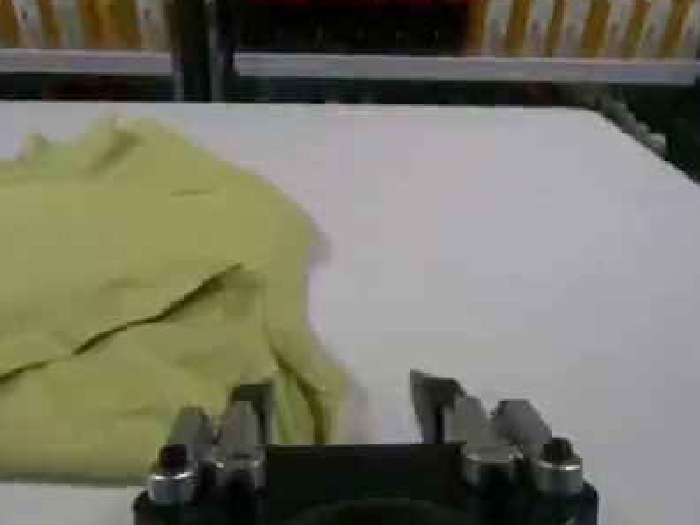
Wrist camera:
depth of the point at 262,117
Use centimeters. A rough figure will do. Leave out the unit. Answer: 58
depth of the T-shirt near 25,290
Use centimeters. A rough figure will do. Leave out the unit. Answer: 31
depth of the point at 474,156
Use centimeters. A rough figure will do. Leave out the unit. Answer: 53
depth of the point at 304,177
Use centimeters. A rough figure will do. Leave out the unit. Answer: 47
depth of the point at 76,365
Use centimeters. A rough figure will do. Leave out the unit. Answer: 27
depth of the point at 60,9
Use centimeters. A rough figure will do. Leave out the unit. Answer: 102
